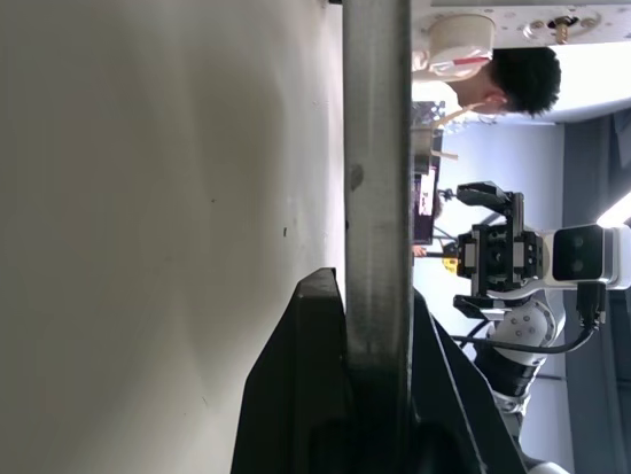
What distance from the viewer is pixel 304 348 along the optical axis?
68 millimetres

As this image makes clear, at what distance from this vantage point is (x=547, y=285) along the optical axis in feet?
1.171

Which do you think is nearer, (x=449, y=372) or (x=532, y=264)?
(x=449, y=372)

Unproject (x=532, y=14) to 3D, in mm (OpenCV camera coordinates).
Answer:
(131, -135, 275)

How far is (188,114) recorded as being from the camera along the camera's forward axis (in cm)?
9.4

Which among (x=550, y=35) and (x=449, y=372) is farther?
(x=550, y=35)

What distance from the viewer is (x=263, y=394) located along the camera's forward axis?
0.064 m

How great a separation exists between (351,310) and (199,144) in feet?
0.187

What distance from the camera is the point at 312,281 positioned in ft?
0.285

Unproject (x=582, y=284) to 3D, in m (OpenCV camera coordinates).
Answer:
(0.201, 0.036, 0.339)

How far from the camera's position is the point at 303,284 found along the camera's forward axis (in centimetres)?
8.6

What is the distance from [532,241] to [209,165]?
12.93 inches

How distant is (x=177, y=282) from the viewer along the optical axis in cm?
9.0

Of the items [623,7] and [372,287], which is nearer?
[372,287]

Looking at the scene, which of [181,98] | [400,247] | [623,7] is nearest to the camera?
[400,247]

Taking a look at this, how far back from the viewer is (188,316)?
94 mm

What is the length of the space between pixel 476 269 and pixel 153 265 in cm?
35.0

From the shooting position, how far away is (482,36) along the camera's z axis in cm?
29.2

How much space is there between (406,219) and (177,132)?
0.055 metres

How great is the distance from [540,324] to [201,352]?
0.397 m

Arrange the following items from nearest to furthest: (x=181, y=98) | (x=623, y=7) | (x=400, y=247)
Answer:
(x=400, y=247)
(x=181, y=98)
(x=623, y=7)

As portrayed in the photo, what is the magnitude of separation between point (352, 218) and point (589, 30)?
1.034ft

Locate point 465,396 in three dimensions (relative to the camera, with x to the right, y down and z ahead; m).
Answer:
(0.022, 0.024, 0.067)
